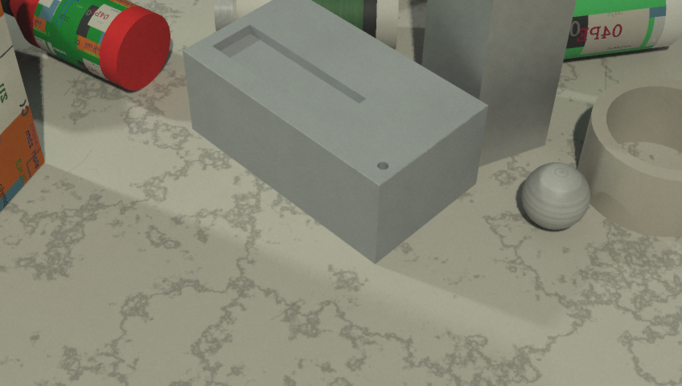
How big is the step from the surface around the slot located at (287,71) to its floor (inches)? 0.3
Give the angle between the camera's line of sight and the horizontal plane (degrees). 46
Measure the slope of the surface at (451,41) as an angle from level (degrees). 90
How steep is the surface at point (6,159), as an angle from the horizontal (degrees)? 90
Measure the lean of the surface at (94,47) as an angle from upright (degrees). 26
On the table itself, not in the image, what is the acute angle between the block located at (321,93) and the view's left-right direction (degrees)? 44
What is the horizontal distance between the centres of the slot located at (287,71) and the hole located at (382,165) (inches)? 3.9
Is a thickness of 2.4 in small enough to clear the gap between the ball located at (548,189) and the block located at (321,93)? no
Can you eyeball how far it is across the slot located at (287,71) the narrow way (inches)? 1.2
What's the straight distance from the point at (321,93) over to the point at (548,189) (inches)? 5.8
